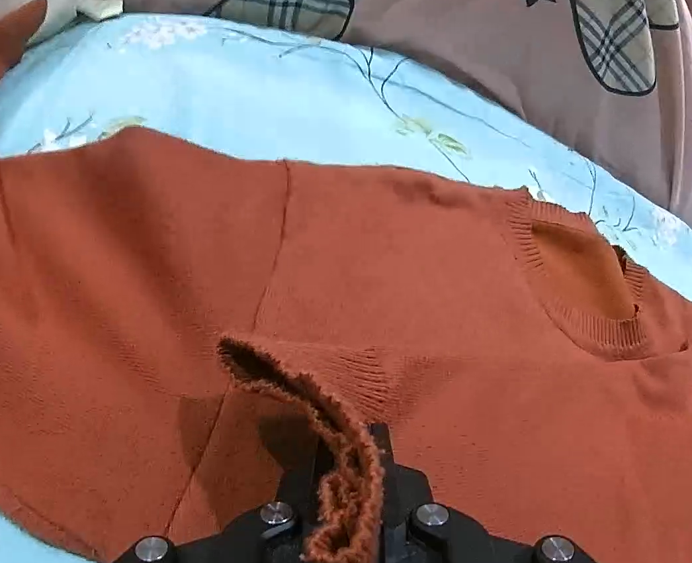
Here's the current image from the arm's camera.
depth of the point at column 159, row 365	135 millimetres.
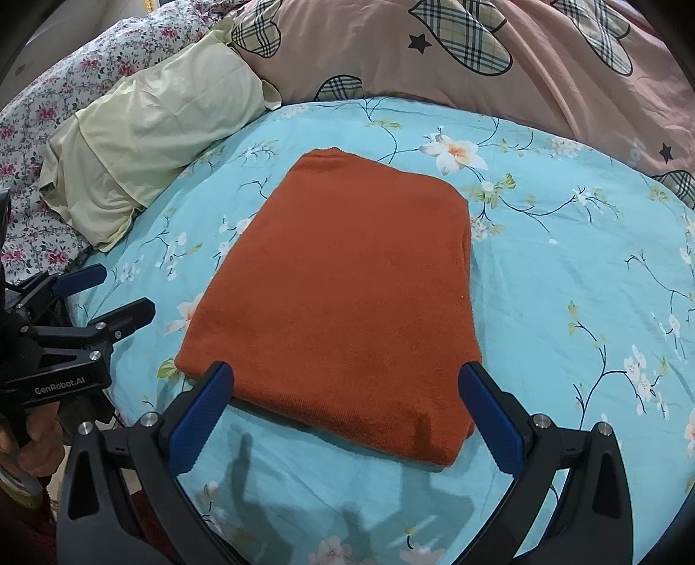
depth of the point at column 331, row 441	163 millimetres.
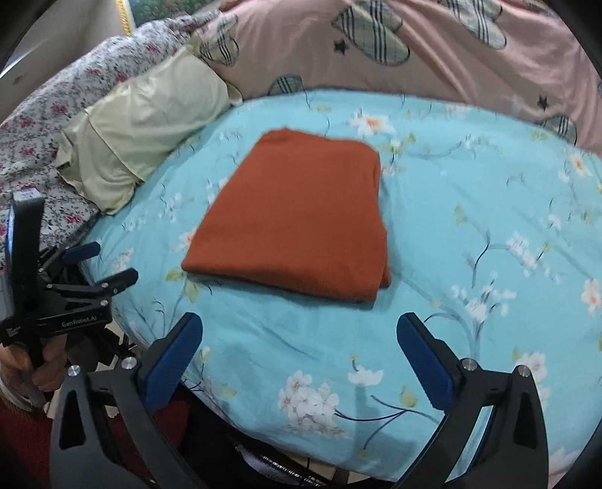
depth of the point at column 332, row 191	273 millimetres.
